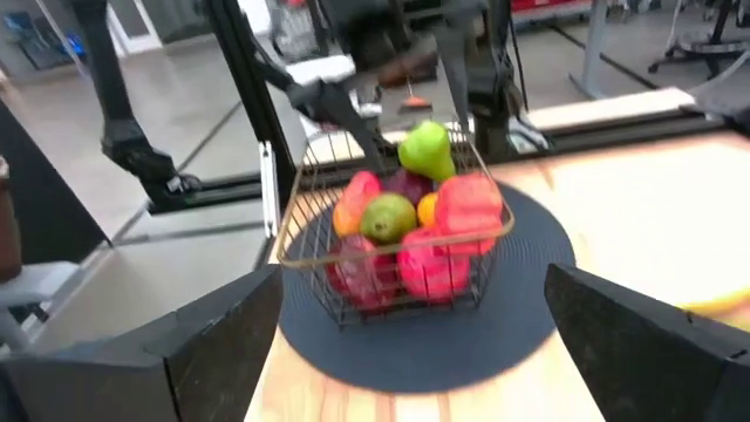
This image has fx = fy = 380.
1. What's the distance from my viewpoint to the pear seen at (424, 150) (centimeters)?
49.2 cm, roughly.
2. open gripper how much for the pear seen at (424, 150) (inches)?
Probably around 2.7 in.
